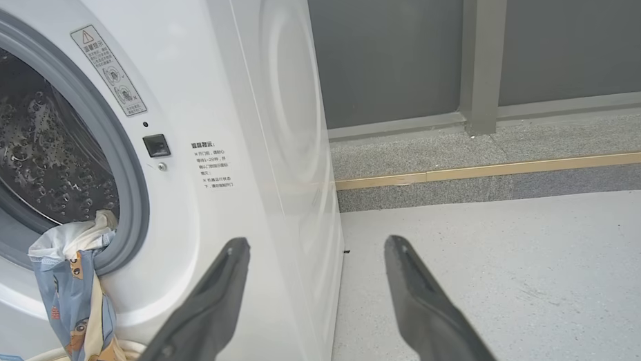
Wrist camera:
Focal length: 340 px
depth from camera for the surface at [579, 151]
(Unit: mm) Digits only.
949
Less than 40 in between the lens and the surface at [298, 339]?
Yes
